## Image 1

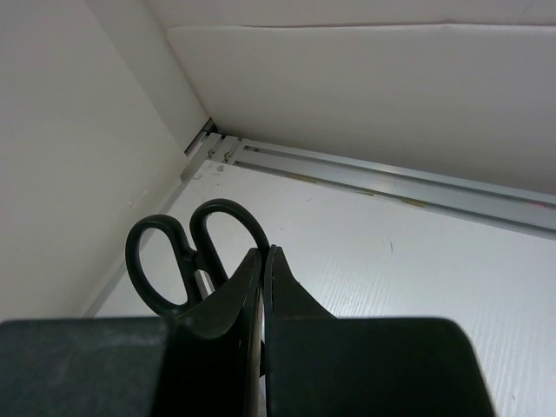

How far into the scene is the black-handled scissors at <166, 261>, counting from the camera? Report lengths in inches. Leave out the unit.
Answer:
15.4
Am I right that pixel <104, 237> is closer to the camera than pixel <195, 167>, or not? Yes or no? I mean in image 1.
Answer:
yes
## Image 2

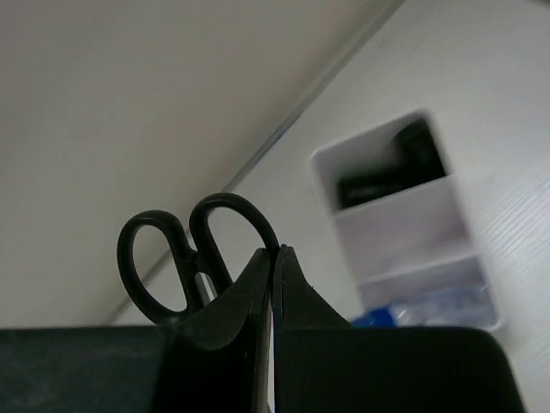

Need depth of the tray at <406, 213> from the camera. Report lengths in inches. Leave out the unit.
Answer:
11.3
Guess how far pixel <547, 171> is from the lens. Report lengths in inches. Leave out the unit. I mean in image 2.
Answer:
12.6
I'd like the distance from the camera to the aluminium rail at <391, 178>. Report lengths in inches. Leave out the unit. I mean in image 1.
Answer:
15.5
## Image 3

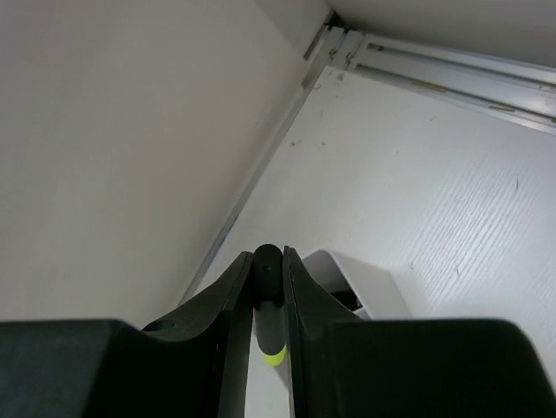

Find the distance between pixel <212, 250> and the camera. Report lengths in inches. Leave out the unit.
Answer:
20.1
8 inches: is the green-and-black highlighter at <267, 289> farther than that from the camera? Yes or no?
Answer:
no
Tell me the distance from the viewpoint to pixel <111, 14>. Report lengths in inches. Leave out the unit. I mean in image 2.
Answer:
13.6
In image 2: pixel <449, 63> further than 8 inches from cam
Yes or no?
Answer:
yes
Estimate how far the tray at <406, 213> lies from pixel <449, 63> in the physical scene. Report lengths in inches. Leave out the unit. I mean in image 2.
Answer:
8.5
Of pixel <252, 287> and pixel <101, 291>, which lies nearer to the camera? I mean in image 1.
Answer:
pixel <252, 287>
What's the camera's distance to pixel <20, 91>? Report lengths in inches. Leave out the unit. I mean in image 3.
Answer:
11.3
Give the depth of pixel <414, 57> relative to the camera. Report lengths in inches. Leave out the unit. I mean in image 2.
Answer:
16.9
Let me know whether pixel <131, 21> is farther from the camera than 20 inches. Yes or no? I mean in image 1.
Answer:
no
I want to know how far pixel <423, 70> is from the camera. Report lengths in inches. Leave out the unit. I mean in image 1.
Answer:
12.0
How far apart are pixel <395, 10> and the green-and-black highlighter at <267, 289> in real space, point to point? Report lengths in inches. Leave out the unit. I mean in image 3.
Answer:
15.6
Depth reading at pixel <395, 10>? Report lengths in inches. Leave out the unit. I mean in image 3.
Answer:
15.5
